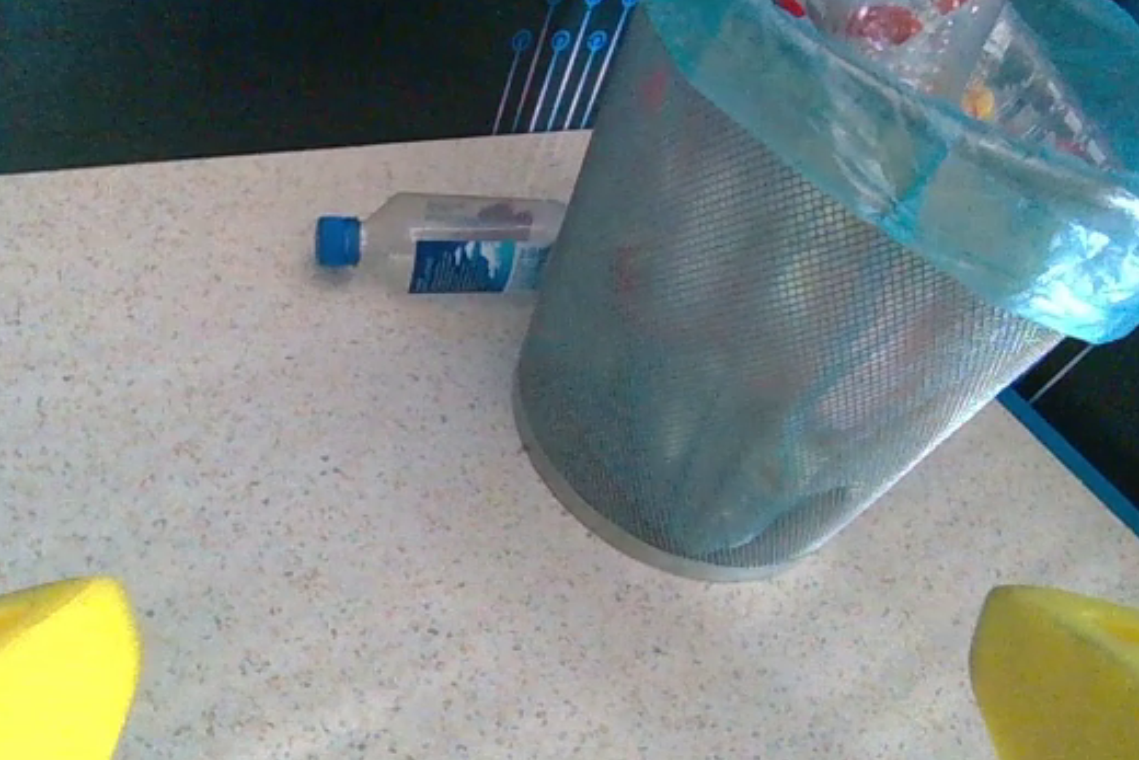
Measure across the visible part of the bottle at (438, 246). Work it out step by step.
True span ~ 6.0 cm
Edge pixels: (437, 291), (441, 195)
Span in the image = sqrt((441 - 437)**2 + (291 - 195)**2) = 96 px
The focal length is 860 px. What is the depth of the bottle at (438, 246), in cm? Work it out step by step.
Depth = focal length * true span / span in the image = 860 * 6.0 / 96 = 53.8 cm
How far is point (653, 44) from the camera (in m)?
0.326
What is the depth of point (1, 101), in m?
0.480
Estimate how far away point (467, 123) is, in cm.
67.9
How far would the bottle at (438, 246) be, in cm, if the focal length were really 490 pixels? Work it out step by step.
Depth = focal length * true span / span in the image = 490 * 6.0 / 96 = 30.6 cm
